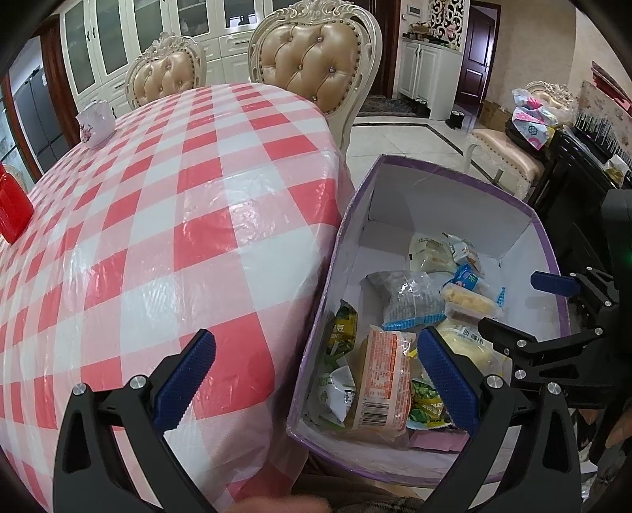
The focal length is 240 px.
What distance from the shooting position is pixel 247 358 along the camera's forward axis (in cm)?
13.0

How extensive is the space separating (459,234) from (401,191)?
0.117 metres

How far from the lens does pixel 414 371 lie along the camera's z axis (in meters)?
0.198

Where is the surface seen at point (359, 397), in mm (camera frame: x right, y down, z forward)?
(37, 117, 185)

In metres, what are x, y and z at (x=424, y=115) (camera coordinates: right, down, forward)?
(1.296, -1.758, 2.326)

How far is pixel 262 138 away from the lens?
29.1 cm

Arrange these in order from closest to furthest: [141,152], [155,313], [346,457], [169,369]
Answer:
1. [169,369]
2. [346,457]
3. [155,313]
4. [141,152]

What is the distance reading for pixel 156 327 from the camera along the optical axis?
0.138 m

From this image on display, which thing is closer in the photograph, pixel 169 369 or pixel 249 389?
pixel 169 369

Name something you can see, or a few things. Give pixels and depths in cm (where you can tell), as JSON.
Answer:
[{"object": "red-and-white checked cloth", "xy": [158, 205], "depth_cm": 21.8}, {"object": "orange-labelled pack", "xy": [381, 379], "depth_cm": 19.4}, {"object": "white teapot", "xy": [97, 122]}, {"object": "purple-rimmed white cardboard box", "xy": [549, 253]}, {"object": "cushioned bench", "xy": [510, 154], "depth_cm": 96.3}, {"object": "red container", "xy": [12, 213]}]

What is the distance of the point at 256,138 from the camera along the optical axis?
0.292 m

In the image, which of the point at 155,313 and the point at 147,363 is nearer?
the point at 147,363

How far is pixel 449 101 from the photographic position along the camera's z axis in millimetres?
2121

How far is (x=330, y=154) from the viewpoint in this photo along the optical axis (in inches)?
10.30

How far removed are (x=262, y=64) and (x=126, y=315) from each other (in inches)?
38.67

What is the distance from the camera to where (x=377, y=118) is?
218.2 centimetres

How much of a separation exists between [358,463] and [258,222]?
0.191 meters

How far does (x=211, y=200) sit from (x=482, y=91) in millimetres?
4747
